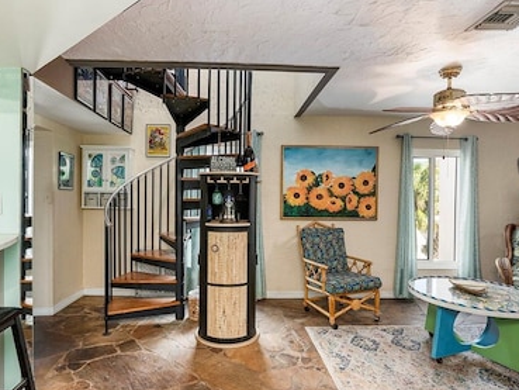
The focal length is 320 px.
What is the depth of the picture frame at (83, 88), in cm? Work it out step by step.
Endpoints: (85, 67), (85, 106)
Physical size ~ 34.0 cm
Size in pixels = 106 - 67 = 39 px
Depth = focal length * physical size / size in pixels = 320 * 34.0 / 39 = 279.0 cm
